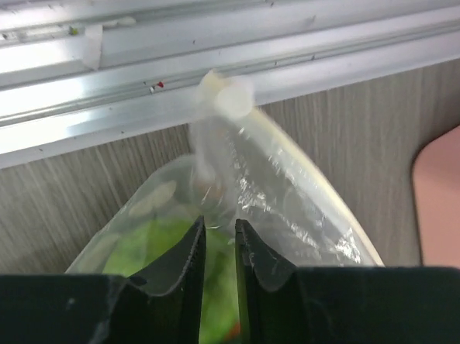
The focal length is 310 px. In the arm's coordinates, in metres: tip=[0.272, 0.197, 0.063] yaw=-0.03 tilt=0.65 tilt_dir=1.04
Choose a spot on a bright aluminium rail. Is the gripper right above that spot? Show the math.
Bright aluminium rail: pixel (306, 57)
Where the gripper would land: (202, 199)
Error right in the image ≈ 0.074 m
Error up in the image ≈ 0.082 m
Image right, in the arm's axes = (cos(yaw), sin(yaw)) = (cos(-0.03), sin(-0.03)) = (1.000, -0.030)
Image up, in the arm's axes = (-sin(yaw), cos(yaw)) = (0.030, 1.000)
Move = error right · image right + error up · image up = 0.074 · (1.000, -0.030) + 0.082 · (0.030, 1.000) = (0.076, 0.080) m
Goal = tip + move = (0.272, 0.197) + (0.076, 0.080) = (0.348, 0.277) m
Distance to move = √(0.076² + 0.080²) = 0.110 m
Lined up (within 0.02 m)? 0.110 ≥ 0.02, so no
